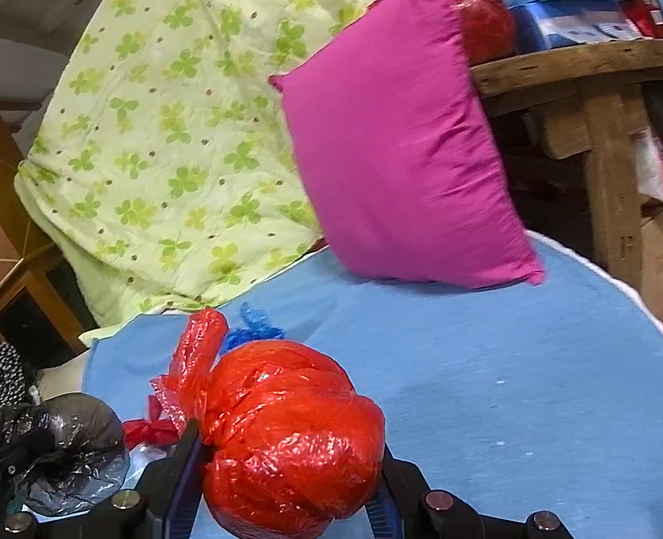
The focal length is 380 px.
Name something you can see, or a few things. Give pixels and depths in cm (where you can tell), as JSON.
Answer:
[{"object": "bench", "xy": [609, 61]}, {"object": "red bag", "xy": [296, 447], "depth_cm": 7.4}]

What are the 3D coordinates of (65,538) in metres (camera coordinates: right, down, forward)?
(-0.056, 0.056, 0.050)

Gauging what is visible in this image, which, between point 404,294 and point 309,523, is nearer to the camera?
point 309,523

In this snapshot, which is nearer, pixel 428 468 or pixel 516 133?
pixel 428 468

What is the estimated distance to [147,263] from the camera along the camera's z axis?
1.018 meters

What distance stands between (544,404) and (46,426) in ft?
1.220

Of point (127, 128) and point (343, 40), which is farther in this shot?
point (127, 128)

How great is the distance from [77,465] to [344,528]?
0.674 feet

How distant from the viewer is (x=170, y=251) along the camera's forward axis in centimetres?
104.7

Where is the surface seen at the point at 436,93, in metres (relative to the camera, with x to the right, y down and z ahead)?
(0.111, -0.181, 0.345)

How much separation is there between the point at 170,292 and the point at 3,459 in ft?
3.155

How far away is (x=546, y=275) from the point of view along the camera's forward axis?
16.06 inches

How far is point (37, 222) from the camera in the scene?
1.066 metres

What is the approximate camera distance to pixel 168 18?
0.964m

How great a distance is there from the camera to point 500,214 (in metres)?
0.385

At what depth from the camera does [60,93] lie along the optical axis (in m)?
0.997

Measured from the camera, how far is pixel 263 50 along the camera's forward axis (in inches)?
30.67

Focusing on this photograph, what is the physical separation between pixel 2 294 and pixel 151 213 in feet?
2.071
